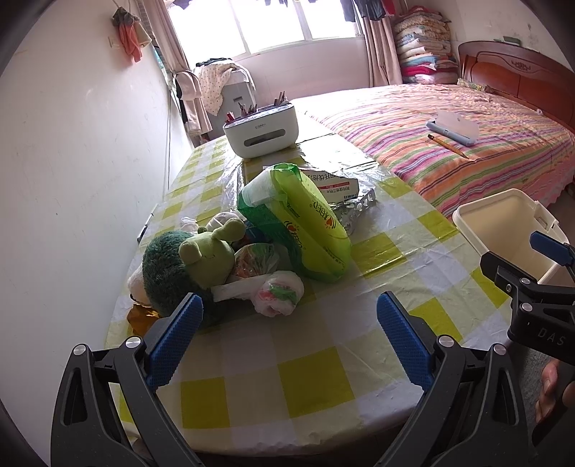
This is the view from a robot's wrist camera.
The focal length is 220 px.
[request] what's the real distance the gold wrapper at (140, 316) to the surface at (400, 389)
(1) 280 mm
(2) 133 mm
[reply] 1
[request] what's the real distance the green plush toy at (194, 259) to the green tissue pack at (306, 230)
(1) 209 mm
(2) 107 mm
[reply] 2
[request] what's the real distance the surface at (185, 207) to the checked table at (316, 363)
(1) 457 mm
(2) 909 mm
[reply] 1
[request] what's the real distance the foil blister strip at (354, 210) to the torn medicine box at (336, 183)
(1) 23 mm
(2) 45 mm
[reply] 2
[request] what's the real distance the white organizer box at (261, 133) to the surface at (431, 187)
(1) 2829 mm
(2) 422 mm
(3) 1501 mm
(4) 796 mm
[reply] 2
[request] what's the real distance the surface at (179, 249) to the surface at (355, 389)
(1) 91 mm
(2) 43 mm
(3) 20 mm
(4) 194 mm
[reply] 4
